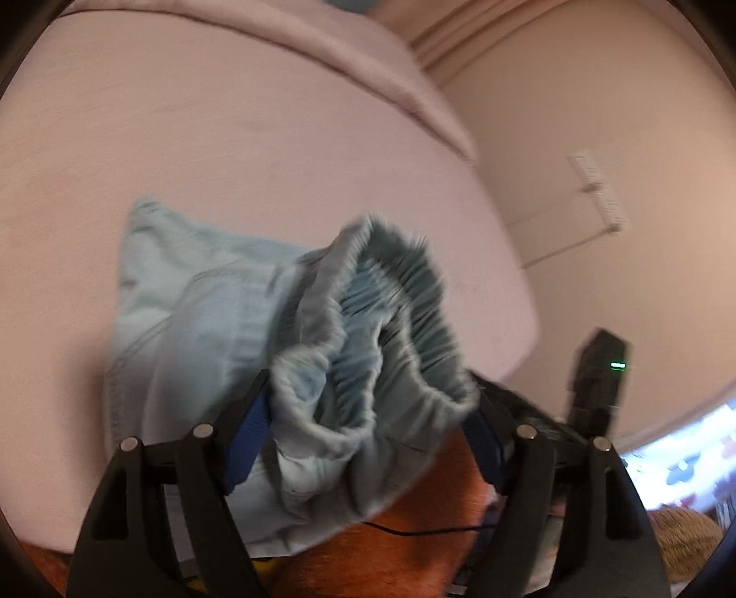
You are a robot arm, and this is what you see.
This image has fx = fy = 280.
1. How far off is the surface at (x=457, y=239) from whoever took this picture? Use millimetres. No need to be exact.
494
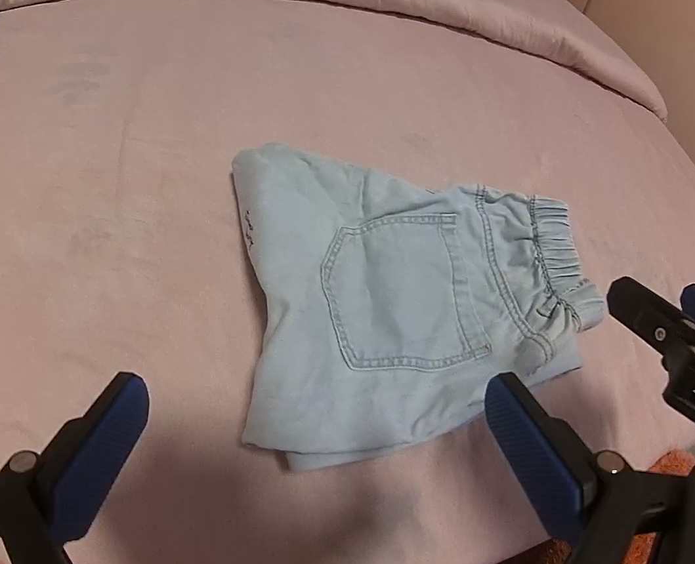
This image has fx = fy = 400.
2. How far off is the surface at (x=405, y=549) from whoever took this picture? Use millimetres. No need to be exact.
183
